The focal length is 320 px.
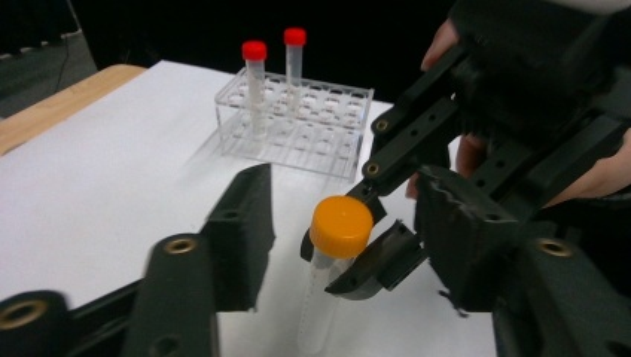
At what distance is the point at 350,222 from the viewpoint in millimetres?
111

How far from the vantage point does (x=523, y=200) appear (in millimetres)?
111

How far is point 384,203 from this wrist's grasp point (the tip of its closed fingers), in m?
0.23

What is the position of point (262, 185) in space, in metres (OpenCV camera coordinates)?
(-0.016, 0.002, 0.097)

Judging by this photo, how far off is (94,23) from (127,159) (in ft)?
3.89

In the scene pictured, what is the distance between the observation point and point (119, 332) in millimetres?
63

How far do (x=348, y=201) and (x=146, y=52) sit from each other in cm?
150.1

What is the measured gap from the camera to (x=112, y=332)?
0.206 feet

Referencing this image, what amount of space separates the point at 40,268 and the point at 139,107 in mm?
247

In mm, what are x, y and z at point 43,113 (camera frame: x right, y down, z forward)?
(-373, -90, 440)

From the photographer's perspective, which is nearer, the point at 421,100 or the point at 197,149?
the point at 421,100

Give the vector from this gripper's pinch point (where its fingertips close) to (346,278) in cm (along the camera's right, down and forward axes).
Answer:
(0.2, 3.1, 1.0)

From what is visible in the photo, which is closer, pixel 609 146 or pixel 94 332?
pixel 94 332

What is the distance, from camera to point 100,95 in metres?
0.48

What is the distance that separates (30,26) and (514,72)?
8.516ft

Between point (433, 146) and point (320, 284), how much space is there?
0.259 ft

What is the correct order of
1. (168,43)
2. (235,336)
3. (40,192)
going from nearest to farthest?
(235,336) → (40,192) → (168,43)

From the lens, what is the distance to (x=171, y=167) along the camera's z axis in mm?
349

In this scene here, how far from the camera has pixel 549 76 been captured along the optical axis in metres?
0.10

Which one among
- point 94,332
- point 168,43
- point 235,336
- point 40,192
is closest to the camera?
point 94,332

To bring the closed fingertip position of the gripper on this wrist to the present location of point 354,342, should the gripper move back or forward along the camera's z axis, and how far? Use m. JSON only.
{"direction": "forward", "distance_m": 0.114}

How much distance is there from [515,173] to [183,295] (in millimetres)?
114

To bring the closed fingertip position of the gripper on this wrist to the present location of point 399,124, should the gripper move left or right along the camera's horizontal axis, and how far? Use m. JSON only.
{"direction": "right", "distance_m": 0.029}

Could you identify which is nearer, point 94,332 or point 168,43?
point 94,332

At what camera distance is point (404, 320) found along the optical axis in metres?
0.24

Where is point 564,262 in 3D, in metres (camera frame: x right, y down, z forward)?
(0.047, 0.016, 0.061)

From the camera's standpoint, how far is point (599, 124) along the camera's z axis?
0.356ft
